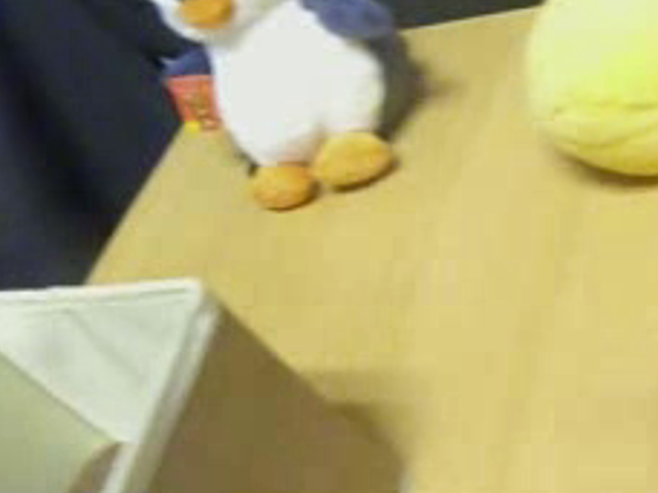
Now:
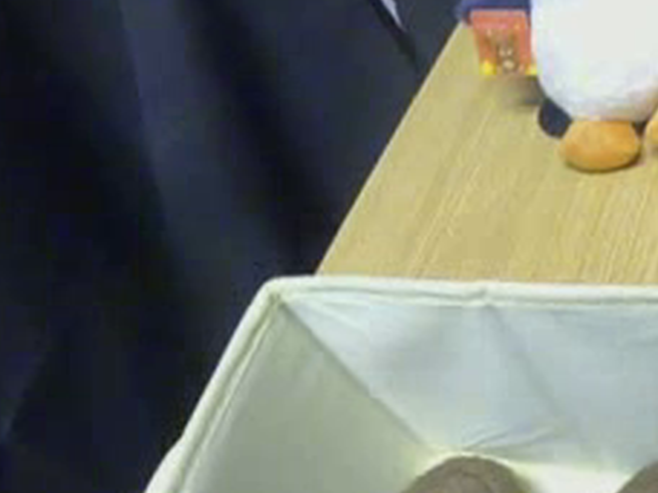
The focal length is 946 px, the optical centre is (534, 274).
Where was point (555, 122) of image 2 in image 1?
[252, 170]
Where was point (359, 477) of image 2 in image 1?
[38, 455]
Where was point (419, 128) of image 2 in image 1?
[159, 185]
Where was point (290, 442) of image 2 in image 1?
out of view
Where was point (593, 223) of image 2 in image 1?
[272, 254]
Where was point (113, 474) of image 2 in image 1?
out of view
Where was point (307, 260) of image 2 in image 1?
hidden
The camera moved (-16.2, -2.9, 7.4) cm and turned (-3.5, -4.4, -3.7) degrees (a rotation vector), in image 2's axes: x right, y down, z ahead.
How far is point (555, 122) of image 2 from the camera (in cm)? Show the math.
Match in image 1: (252, 170)
Lens distortion: too large to triangulate
Estimated depth ≈ 61.2 cm
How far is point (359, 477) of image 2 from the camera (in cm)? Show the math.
Match in image 1: (38, 455)
Lens distortion: too large to triangulate
Estimated depth ≈ 39.3 cm
